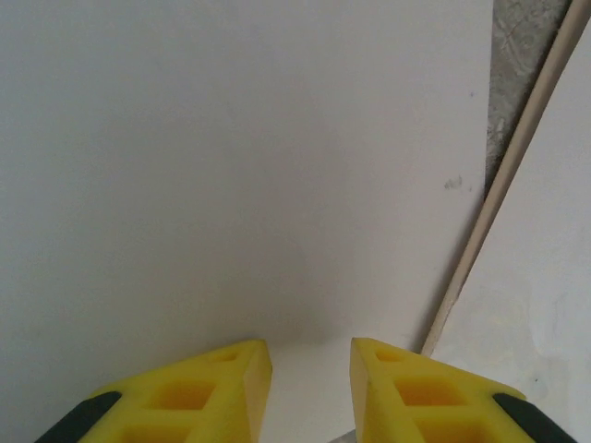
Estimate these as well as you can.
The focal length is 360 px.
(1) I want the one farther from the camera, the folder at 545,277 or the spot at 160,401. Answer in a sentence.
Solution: Looking at the folder at 545,277 and the spot at 160,401, the one further back is the folder at 545,277.
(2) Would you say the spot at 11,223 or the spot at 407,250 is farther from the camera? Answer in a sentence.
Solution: Of the spot at 11,223 and the spot at 407,250, the more remote from the camera is the spot at 407,250.
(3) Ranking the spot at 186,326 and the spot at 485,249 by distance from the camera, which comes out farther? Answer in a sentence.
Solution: Of the spot at 186,326 and the spot at 485,249, the more distant from the viewpoint is the spot at 485,249.
